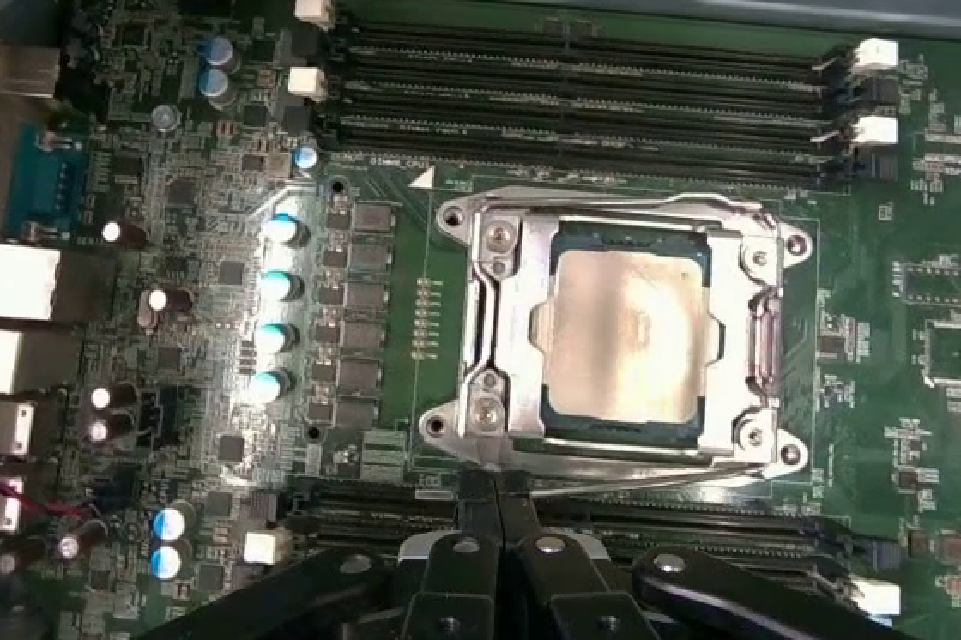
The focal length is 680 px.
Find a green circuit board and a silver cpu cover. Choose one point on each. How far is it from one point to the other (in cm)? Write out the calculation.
Green circuit board: at (893, 309), depth ~ 18.4 cm
Silver cpu cover: at (622, 344), depth ~ 17.5 cm
Difference across the image ~ 7.7 cm
Depth difference = 18.4 - 17.5 = 0.9 cm
Distance = sqrt(difference across the image**2 + depth difference**2) = sqrt(7.7**2 + 0.9**2) = 7.8 cm
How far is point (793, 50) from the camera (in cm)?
19.0
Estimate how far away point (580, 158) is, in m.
0.186
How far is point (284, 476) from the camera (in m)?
0.178
